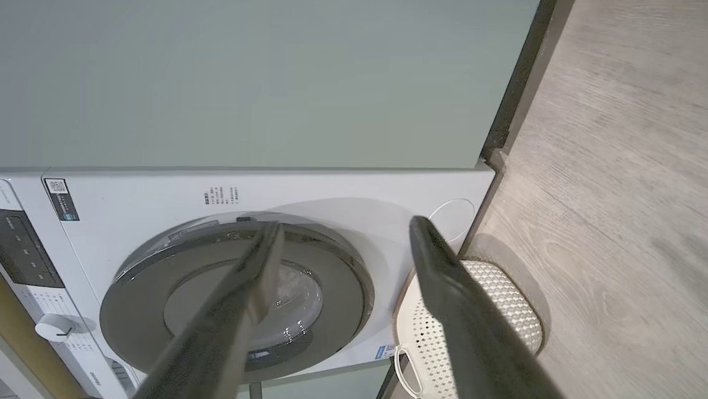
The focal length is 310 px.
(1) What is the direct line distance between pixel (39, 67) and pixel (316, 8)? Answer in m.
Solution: 0.30 m
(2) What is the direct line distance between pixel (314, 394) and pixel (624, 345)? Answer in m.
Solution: 0.75 m
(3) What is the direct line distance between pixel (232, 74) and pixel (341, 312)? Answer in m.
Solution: 0.48 m
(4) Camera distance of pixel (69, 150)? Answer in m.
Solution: 0.33 m
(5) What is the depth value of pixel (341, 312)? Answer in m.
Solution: 0.62 m
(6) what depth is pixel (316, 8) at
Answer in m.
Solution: 0.34 m
